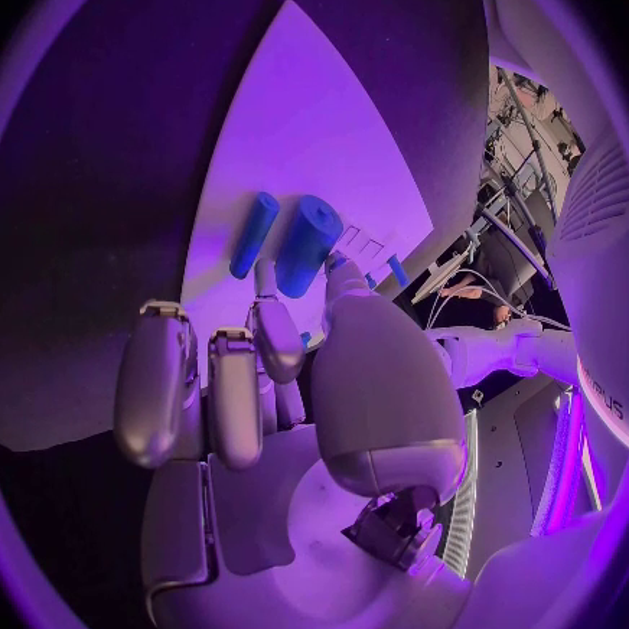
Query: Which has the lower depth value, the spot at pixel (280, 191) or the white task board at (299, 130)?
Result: the white task board at (299, 130)
